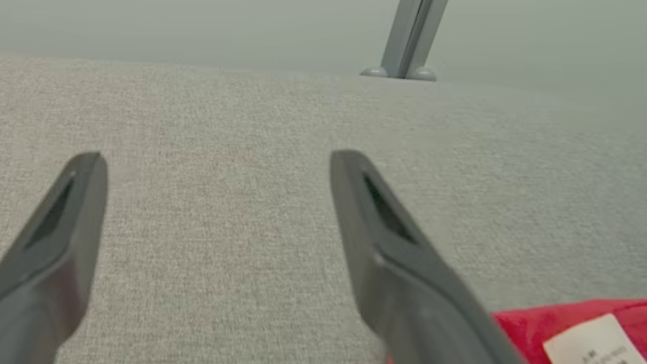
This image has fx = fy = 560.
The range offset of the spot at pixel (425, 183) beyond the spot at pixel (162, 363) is one hundred twenty-four millimetres.
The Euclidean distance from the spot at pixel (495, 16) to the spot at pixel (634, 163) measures four hundred thirty millimetres.
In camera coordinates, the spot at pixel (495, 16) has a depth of seven hundred seventy-seven millimetres.
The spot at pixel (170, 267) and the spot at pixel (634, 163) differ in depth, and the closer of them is the spot at pixel (170, 267).
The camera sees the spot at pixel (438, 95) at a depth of four hundred thirty-eight millimetres.
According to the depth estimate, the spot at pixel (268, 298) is two hundred thirty-six millimetres from the camera.
